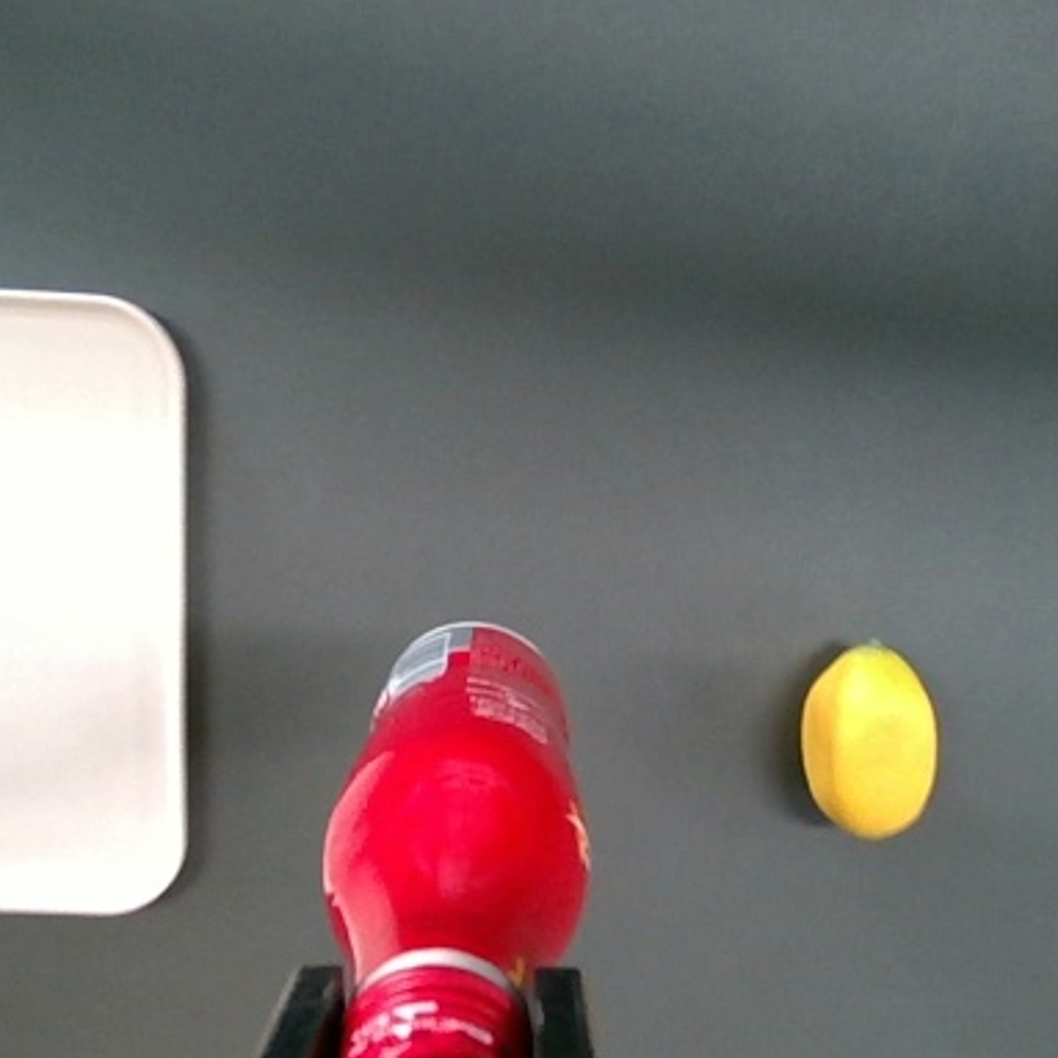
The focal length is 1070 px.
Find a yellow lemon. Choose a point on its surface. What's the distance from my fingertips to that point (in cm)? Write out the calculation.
Where the fingertips would meet: at (423, 1027), depth ≈ 15.5 cm
Yellow lemon: at (866, 738), depth ≈ 45.4 cm
Ahead = object depth − fingertip depth = 45.4 − 15.5 = 29.9 cm
Right of the fingertips ≈ 17.0 cm
Down from the fingertips ≈ -2.0 cm
Distance = √(ahead² + right² + down²) = √(29.9² + 17.0² + (-2.0)²) = 34.5 cm
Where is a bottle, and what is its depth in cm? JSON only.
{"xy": [454, 830], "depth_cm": 16.5}
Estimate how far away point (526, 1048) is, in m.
0.132
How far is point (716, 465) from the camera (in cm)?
47.0
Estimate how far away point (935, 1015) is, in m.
0.524
